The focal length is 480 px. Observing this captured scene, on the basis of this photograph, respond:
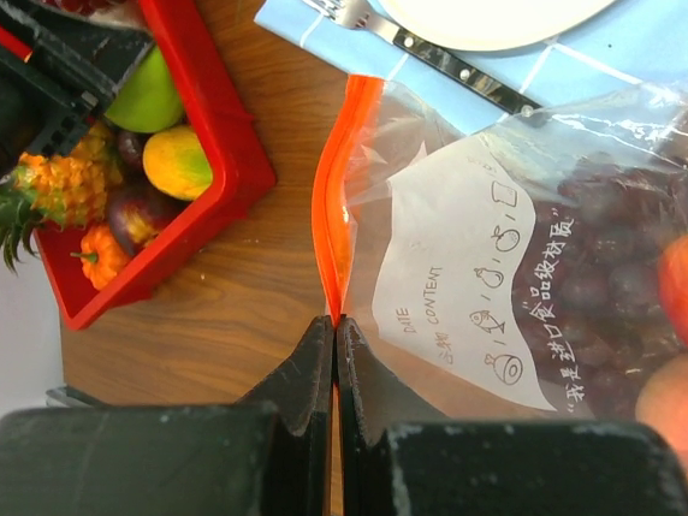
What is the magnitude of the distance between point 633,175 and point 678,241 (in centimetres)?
4.2

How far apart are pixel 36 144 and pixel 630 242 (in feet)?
1.224

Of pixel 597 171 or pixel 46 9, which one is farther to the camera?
pixel 46 9

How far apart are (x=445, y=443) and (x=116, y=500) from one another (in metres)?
0.022

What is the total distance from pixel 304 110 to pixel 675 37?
0.245 meters

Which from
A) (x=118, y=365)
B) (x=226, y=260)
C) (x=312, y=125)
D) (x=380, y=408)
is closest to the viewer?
(x=380, y=408)

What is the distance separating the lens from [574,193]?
9.89 inches

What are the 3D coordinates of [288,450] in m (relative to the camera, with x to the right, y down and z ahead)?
(-0.005, 0.017, 0.040)

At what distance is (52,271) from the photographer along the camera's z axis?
0.489 m

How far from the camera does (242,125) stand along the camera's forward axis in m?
0.396

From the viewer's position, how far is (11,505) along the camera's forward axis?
28 millimetres

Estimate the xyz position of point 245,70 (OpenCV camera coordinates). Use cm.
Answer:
(-8.5, -16.3, 41.4)

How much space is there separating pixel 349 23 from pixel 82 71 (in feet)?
0.600

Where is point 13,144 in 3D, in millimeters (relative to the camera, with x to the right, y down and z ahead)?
(-198, -68, 280)

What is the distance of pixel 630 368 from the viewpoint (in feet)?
0.782

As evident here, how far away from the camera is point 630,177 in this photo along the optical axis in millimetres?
247

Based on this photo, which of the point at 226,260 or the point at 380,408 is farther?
the point at 226,260

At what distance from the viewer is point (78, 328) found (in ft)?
1.554

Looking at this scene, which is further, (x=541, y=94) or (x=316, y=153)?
(x=316, y=153)

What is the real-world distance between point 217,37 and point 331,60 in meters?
0.139

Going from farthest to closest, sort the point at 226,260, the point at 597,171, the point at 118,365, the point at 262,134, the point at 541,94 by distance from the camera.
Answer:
the point at 118,365, the point at 226,260, the point at 262,134, the point at 541,94, the point at 597,171

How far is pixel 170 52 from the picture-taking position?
0.351 m

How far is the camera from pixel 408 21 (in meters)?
0.312
